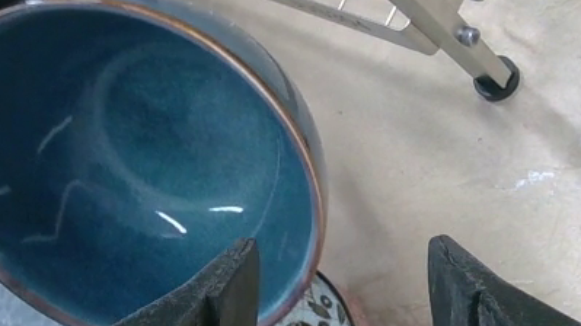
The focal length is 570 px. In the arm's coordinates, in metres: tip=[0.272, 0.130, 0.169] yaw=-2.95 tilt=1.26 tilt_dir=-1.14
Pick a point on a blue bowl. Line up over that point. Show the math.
Blue bowl: at (123, 134)
Going straight down, the gripper lands at: (543, 294)
Error right in the picture ~ -0.106 m
Error up in the picture ~ 0.057 m
Picture right, in the arm's axes = (cos(yaw), sin(yaw)) = (cos(-2.95), sin(-2.95)) = (-0.982, -0.190)
Picture up, in the arm's axes = (-sin(yaw), cos(yaw)) = (0.190, -0.982)
Move = error right * picture right + error up * picture up = -0.106 * (-0.982, -0.190) + 0.057 * (0.190, -0.982) = (0.115, -0.036) m
Goal = tip + move = (0.272, 0.130) + (0.115, -0.036) = (0.387, 0.094) m
Distance to move = sqrt(0.115**2 + (-0.036)**2) = 0.121 m
Lined up before the move (within 0.02 m)? 0.121 >= 0.02, so no
